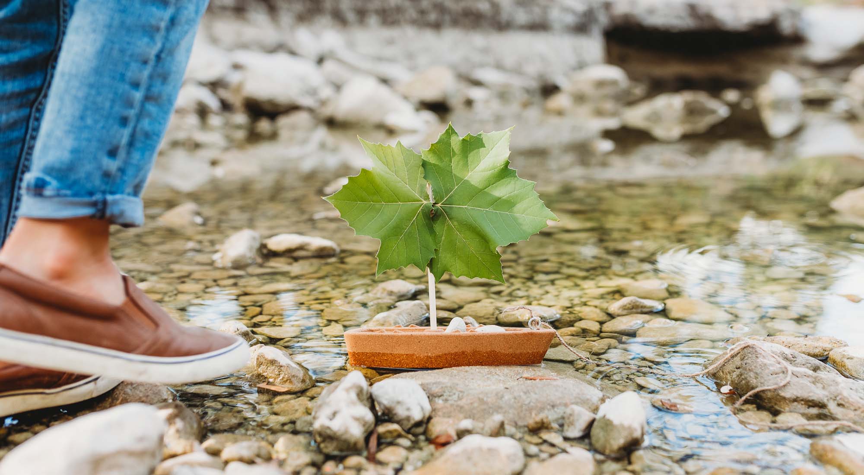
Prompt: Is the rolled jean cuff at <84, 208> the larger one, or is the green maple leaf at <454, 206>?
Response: green maple leaf

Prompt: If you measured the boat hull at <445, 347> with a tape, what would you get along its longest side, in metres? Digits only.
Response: 0.219

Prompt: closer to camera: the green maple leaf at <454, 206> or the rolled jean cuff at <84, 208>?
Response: rolled jean cuff

